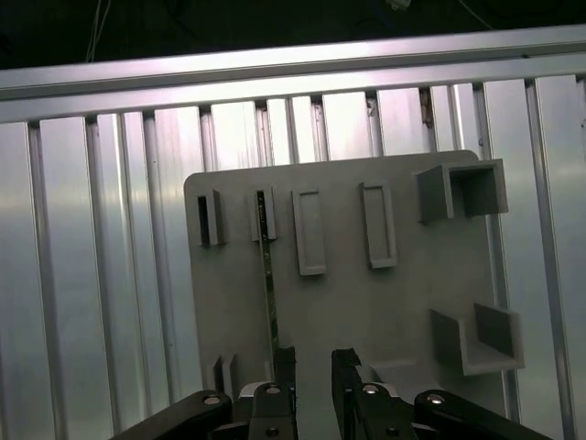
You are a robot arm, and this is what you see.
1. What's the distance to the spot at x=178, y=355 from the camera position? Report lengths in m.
0.25 m.
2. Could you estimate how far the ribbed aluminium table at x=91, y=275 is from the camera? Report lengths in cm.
25 cm.
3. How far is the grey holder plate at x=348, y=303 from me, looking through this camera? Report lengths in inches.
10 in.
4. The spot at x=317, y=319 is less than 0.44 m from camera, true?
Yes.
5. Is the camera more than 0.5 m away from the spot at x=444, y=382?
No.
